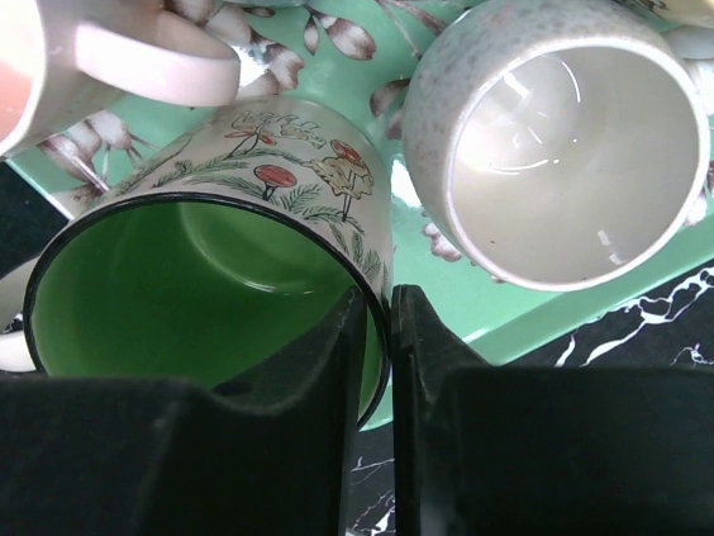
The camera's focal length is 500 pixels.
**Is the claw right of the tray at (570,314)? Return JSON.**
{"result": false}

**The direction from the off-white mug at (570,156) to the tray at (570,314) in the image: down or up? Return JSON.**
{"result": "down"}

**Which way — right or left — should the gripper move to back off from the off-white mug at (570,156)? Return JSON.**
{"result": "left"}

